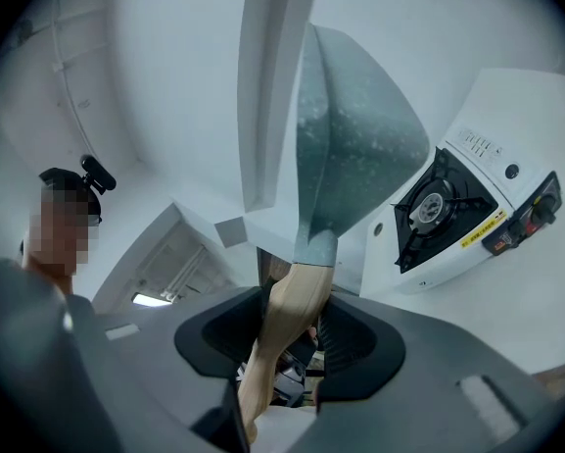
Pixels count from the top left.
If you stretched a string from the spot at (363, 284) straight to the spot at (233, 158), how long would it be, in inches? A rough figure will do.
33in.

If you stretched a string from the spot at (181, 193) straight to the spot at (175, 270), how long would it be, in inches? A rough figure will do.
90in.

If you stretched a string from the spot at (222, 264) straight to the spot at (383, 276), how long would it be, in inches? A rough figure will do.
128in.

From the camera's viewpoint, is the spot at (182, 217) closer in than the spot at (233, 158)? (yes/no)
No.

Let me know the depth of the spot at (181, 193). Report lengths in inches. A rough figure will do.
42in.

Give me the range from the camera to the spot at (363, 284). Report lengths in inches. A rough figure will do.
19in.

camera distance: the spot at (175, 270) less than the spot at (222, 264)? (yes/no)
Yes.

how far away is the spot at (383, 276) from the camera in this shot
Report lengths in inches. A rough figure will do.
16in.

